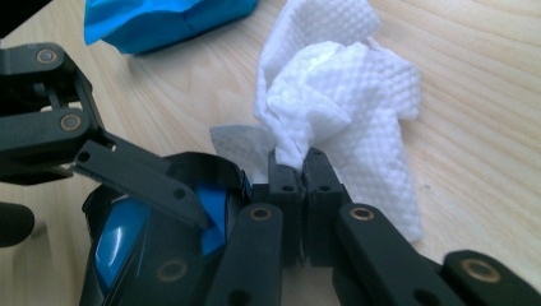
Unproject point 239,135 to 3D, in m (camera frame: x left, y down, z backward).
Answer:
(0.011, -0.006, -0.100)

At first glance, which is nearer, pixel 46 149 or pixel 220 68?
pixel 46 149

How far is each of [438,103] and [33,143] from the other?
0.452ft

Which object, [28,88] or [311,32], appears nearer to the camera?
[28,88]

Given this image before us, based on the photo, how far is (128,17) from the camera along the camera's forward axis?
0.562 feet

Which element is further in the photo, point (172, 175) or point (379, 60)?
point (379, 60)

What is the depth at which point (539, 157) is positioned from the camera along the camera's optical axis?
0.299 ft

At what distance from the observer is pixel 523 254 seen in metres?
0.081

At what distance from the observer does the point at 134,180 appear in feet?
0.240

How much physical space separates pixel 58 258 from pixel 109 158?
11.6 cm

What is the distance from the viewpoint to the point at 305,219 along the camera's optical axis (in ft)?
0.249

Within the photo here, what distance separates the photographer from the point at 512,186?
3.55 inches

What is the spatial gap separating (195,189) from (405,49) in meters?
0.116

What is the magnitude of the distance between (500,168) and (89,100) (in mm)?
136

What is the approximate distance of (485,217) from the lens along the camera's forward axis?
8.9cm

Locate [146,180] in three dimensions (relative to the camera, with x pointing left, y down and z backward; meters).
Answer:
(0.033, 0.007, -0.073)

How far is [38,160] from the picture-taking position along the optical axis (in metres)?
0.078
